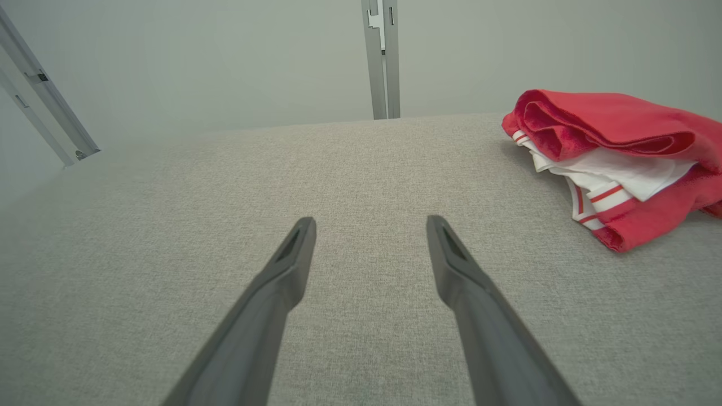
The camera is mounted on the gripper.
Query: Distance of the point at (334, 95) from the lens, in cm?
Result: About 74.5 cm from the camera.
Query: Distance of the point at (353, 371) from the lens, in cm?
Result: About 17.0 cm from the camera.
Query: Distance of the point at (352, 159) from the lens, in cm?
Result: About 34.4 cm from the camera.
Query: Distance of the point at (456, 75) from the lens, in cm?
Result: About 67.8 cm from the camera.
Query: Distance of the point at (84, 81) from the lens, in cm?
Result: About 78.9 cm from the camera.
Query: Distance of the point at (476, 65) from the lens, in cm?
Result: About 65.8 cm from the camera.
